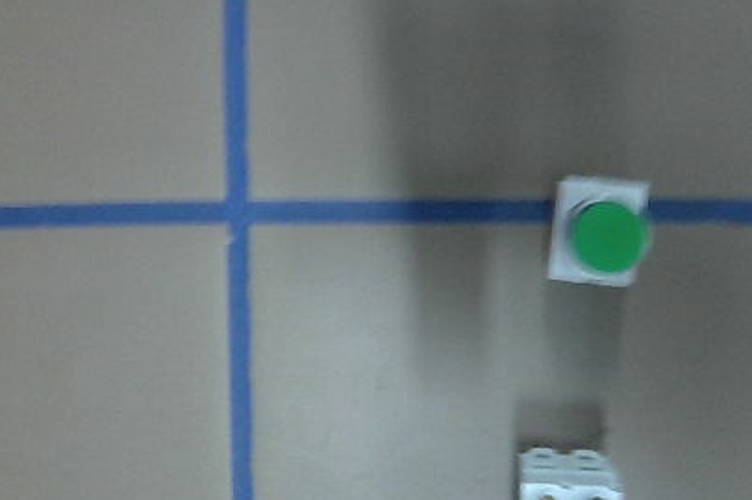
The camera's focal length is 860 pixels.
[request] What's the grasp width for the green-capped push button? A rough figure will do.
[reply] 28 mm.
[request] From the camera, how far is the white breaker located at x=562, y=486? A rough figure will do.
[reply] 317 mm.
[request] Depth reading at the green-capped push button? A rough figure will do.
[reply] 305 mm.
